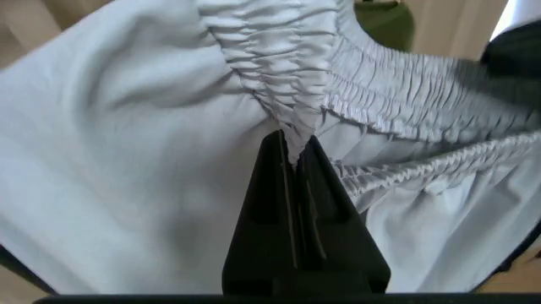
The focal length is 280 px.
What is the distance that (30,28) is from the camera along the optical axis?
0.392 meters

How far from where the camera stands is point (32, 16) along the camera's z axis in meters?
0.384
